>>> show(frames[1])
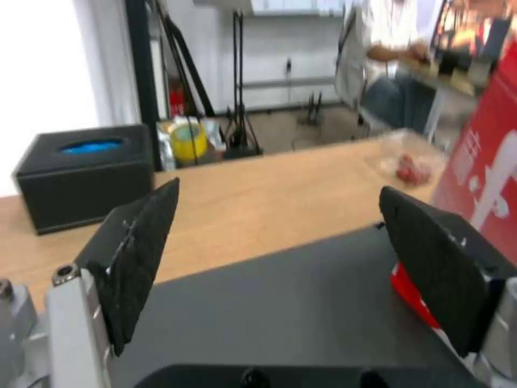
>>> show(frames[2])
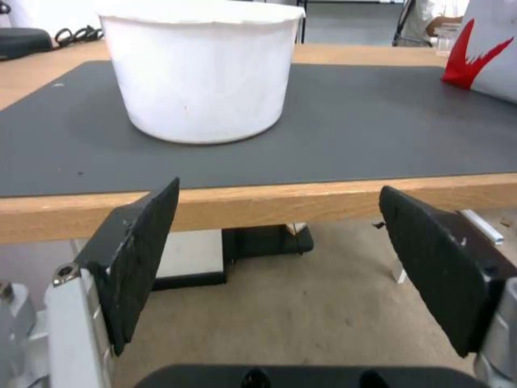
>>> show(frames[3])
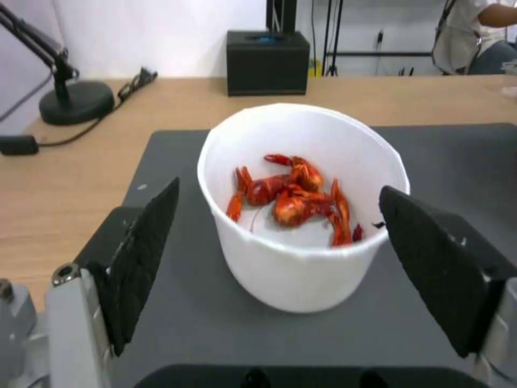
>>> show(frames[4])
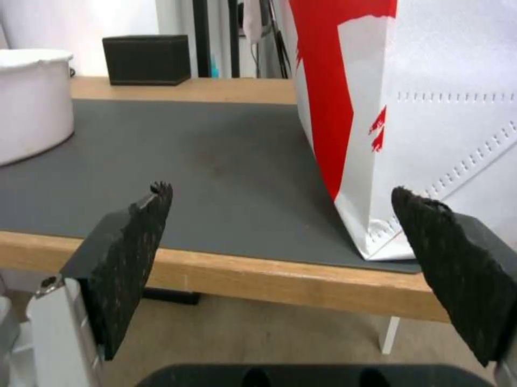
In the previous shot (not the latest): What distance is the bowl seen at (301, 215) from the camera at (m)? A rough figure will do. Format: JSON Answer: {"value_m": 0.35}
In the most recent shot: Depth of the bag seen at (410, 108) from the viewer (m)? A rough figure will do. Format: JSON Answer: {"value_m": 0.18}
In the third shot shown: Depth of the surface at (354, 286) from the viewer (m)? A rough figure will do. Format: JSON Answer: {"value_m": 0.29}
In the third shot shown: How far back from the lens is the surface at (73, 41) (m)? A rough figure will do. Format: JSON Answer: {"value_m": 0.68}
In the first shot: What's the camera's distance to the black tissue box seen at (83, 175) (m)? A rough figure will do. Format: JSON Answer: {"value_m": 0.44}
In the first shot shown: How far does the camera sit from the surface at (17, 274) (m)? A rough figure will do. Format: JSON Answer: {"value_m": 0.40}
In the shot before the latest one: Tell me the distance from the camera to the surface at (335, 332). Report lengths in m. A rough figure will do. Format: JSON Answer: {"value_m": 0.27}
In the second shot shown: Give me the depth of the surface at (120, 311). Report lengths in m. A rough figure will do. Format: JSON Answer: {"value_m": 0.08}
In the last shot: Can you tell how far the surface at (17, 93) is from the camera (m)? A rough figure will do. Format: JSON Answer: {"value_m": 0.32}
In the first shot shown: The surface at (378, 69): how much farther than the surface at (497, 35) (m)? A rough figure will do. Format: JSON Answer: {"value_m": 0.79}
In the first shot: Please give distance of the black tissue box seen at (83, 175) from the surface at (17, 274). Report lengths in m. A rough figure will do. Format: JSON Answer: {"value_m": 0.14}
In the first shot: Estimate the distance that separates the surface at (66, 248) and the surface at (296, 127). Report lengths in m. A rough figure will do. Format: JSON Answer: {"value_m": 2.58}
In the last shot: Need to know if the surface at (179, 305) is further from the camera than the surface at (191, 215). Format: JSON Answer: {"value": true}
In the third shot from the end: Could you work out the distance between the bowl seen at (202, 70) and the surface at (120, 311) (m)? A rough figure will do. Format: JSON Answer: {"value_m": 0.18}
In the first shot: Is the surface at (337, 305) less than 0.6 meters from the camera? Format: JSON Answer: {"value": true}
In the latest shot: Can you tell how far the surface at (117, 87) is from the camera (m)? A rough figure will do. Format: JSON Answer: {"value_m": 0.72}
